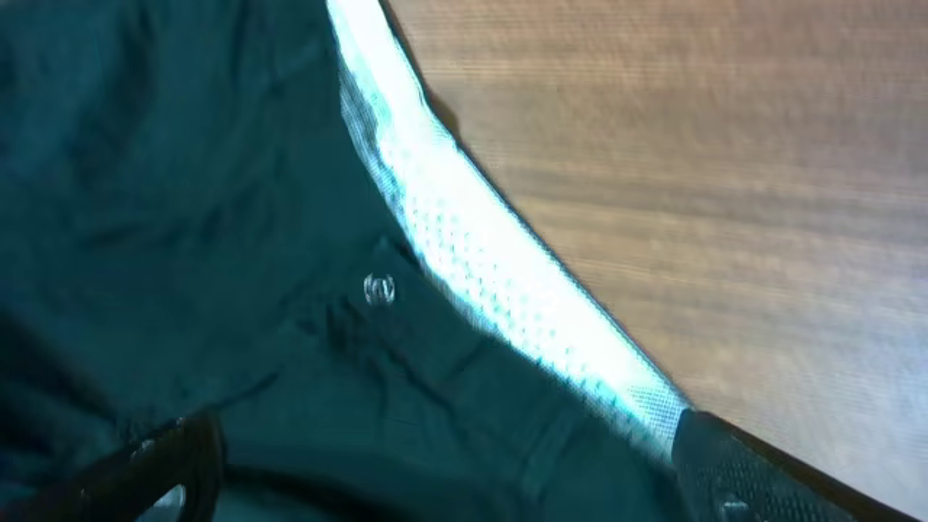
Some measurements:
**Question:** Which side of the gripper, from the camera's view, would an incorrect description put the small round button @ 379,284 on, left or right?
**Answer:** Right

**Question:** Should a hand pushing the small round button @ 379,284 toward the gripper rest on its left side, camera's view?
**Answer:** Yes

